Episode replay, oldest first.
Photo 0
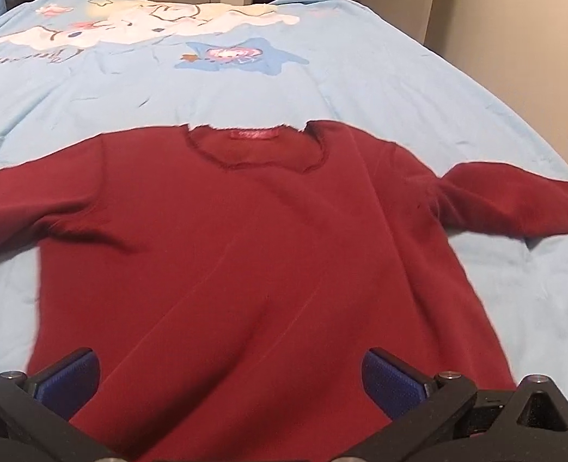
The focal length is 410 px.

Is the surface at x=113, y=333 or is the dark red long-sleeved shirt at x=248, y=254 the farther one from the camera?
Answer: dark red long-sleeved shirt at x=248, y=254
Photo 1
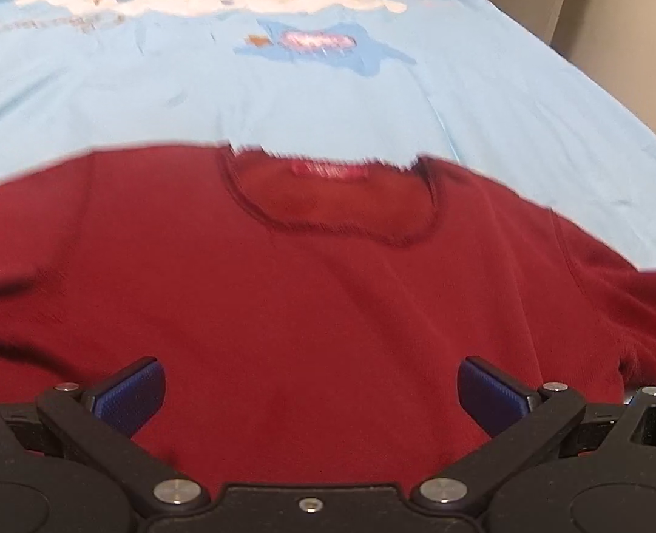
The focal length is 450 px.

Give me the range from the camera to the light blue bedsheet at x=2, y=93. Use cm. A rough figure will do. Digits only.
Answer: 39
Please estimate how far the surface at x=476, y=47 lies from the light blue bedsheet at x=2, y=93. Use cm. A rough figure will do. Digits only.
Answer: 78
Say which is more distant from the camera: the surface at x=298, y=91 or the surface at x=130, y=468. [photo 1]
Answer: surface at x=298, y=91
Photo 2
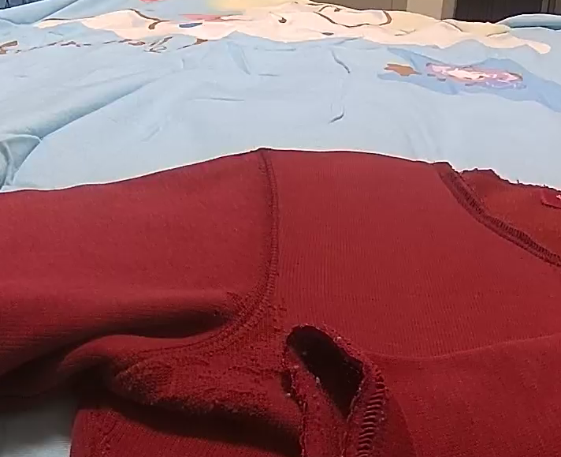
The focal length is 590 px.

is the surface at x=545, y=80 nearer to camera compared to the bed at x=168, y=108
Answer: no
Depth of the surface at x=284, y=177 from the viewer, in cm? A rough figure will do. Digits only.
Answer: 30
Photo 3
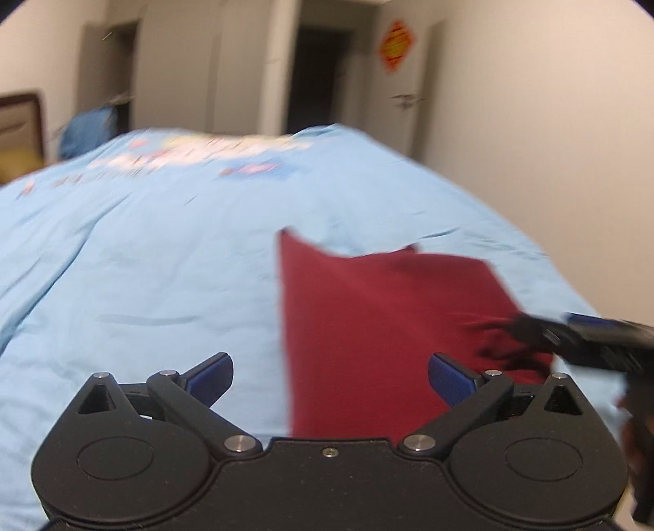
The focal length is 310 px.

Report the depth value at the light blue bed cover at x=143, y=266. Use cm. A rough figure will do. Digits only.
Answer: 34
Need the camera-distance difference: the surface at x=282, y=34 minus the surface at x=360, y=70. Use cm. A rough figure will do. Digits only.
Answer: -116
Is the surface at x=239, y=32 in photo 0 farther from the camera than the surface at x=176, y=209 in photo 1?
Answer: yes
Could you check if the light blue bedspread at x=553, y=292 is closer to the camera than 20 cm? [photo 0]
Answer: no
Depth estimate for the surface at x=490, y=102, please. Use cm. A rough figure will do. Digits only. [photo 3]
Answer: 158
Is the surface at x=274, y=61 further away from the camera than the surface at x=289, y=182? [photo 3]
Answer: yes
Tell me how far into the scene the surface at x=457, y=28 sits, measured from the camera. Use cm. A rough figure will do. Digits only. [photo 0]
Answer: 215
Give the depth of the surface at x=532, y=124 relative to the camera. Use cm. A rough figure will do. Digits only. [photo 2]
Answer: 50
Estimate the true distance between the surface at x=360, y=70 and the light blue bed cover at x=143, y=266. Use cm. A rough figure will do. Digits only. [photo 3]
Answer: 405
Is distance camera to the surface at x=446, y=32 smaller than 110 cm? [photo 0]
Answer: no
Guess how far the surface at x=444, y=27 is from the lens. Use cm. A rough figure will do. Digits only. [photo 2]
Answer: 118
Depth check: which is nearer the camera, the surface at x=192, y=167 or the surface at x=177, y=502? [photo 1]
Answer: surface at x=177, y=502
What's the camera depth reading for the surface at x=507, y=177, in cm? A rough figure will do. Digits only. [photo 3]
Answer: 157
